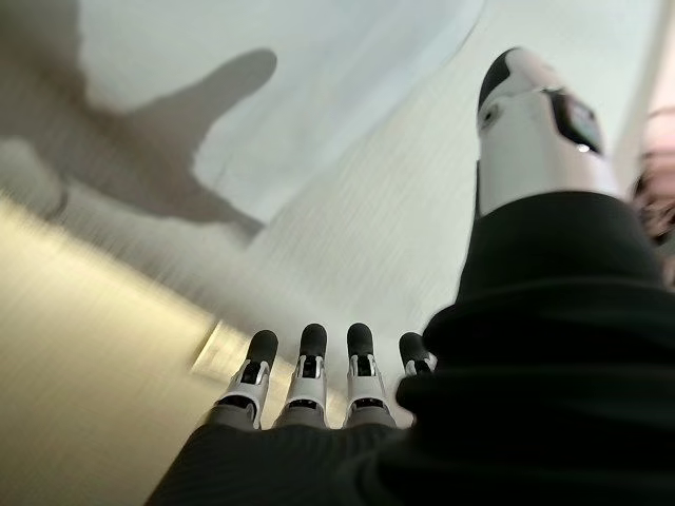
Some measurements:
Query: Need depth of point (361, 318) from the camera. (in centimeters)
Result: 37cm
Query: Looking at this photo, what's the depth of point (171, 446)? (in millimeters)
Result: 625mm
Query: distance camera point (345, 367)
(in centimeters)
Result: 44cm
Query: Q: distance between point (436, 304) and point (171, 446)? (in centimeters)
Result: 59cm
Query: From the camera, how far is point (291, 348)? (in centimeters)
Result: 41cm
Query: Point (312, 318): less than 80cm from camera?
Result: Yep
